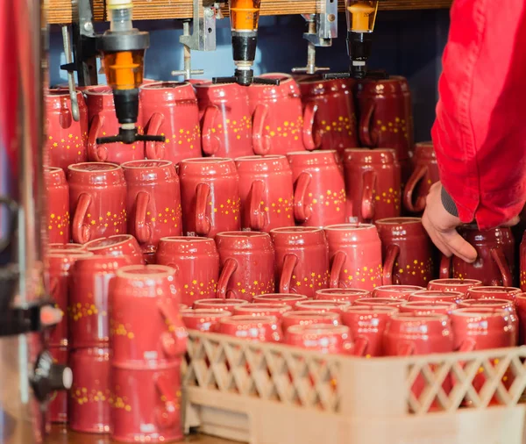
Prompt: Taking depth into account, what's the distance between the mug handle at (178, 331) and point (145, 186)? I need it in m.
Response: 0.46 m

Prompt: When you look at this picture and think about how far things are from the camera, which would you say is nearer, point (328, 107) or the mug handle at (178, 331)?
Response: the mug handle at (178, 331)

Prompt: What distance separates point (145, 186) from the camera? I need it in m.
Response: 2.41 m

Prompt: What's the straight distance from point (118, 277) over to point (213, 317)? I need it in m.
Response: 0.15 m

Prompt: What's the range from the camera to point (213, 317)? I need it in m.
Response: 2.12 m

Prompt: How far away from the viewer does point (118, 277) sit? I need it in m.
Response: 2.02 m

